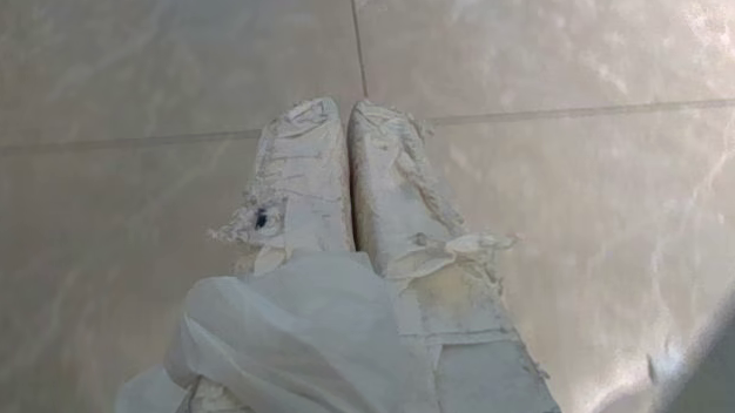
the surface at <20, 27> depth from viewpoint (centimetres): 118.7
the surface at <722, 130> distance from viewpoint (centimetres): 106.6
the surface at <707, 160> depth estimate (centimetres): 103.2
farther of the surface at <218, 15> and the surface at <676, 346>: surface at <218, 15>
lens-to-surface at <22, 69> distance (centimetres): 112.4
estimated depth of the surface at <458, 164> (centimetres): 100.5
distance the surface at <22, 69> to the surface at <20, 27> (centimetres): 11.0
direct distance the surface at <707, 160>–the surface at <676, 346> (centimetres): 29.3
